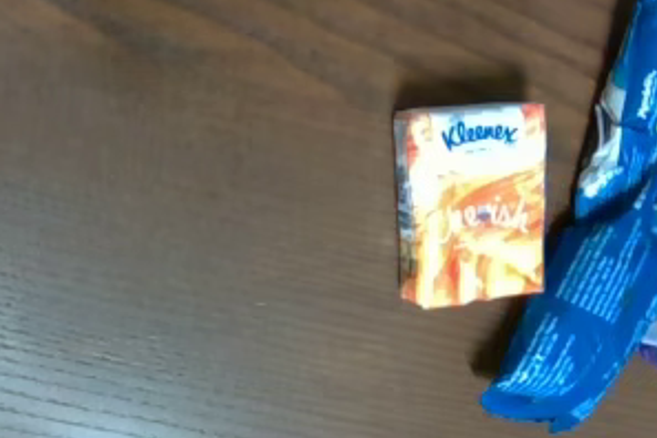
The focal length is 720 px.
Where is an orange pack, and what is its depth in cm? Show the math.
Position in the image: (470, 149)
Edge pixels: (468, 107), (477, 299)
Span in the image = √((477 − 468)² + (299 − 107)²) = 192 px
True span ≈ 7.2 cm
Distance = focal length × true span ÷ span in the image = 720 × 7.2 ÷ 192 = 27.0 cm
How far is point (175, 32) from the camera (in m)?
0.261
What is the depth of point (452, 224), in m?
0.266
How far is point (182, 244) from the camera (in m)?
0.279
